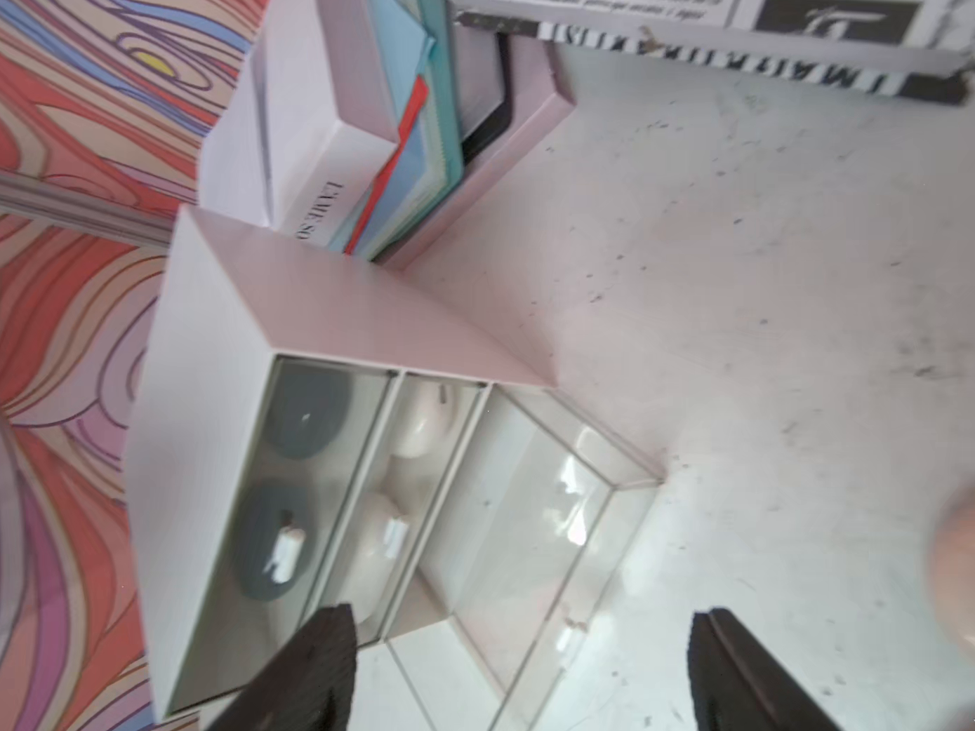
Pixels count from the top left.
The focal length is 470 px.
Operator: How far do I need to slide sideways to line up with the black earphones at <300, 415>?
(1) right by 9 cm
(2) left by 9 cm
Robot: 2
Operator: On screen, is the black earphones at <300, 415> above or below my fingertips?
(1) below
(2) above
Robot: 2
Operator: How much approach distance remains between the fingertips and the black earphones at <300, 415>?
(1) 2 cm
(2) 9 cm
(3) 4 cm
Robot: 2
